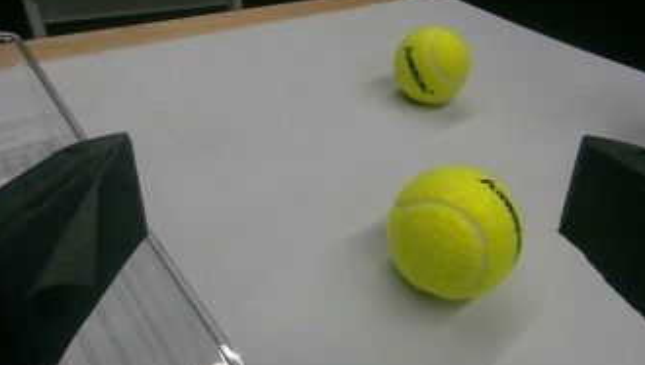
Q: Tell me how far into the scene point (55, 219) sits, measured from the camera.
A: Maybe 6.2 centimeters.
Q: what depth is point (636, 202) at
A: Roughly 7.1 centimeters.
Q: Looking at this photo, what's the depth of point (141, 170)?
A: I'd estimate 27.6 centimeters.
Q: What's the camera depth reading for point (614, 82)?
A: Roughly 48.8 centimeters from the viewpoint.
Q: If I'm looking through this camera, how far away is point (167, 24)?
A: Roughly 49.4 centimeters from the viewpoint.
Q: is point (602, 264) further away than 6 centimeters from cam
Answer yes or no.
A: Yes.
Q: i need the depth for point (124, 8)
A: Maybe 157.4 centimeters.
